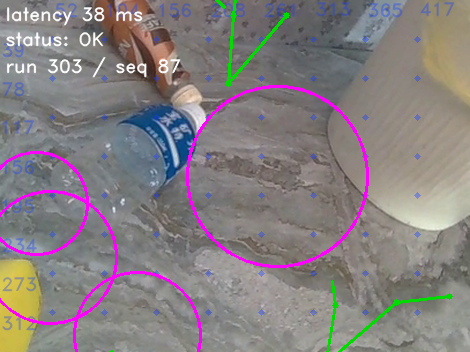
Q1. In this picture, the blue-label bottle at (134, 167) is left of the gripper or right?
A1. Left.

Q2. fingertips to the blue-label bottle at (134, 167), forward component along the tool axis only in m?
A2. 0.235 m.

